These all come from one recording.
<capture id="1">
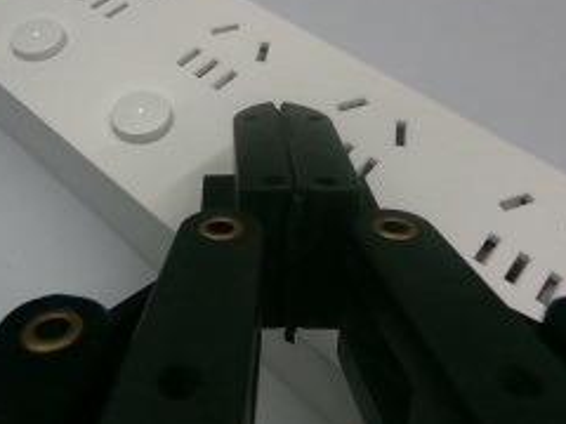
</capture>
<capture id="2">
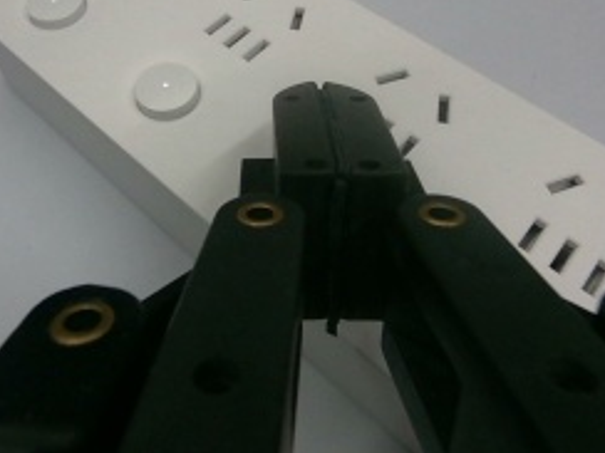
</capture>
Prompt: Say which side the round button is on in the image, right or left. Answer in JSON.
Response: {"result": "left"}

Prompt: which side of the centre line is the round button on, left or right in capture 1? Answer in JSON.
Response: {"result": "left"}

